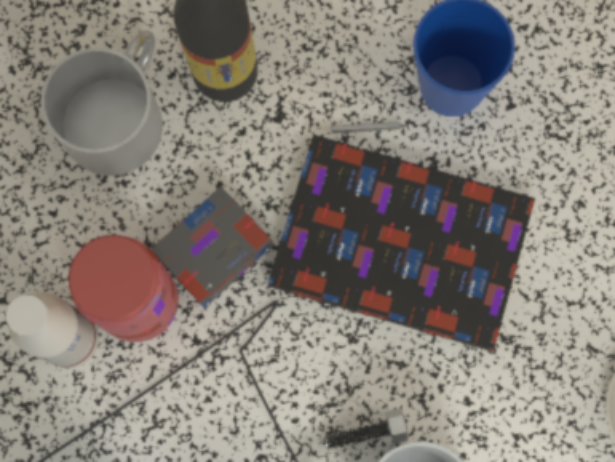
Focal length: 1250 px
Give me the difference in range between point (13,13) and the jar located at (123,288), the first being farther. Use inches. No need to be exact. Don't use digits.
Seven inches.

Tell me the distance from the viewpoint to point (173,245). Use inches. No need to be exact. Don't use digits.
Forty-three inches.

How far away from the viewer does the cup located at (462,53) sit (inches)? No need to be exact. Don't use digits.
Forty-five inches.

Checking: how far is point (111,138) from my camera right now (inches)? No need to be exact. Don't use digits.
Forty-five inches.

Work out how far the mug located at (104,107) is from the camera's viewpoint. Use inches. No need to be exact. Don't use digits.
Forty-five inches.

Is it more than 60 inches from the camera to point (534,275)? Yes or no?
No.

the depth at point (69,165) (inches)? No need to be exact. Don't use digits.
Forty-five inches.

How much distance separates the camera from point (104,419) (inches)? No need to be exact. Don't use digits.
Forty-three inches.

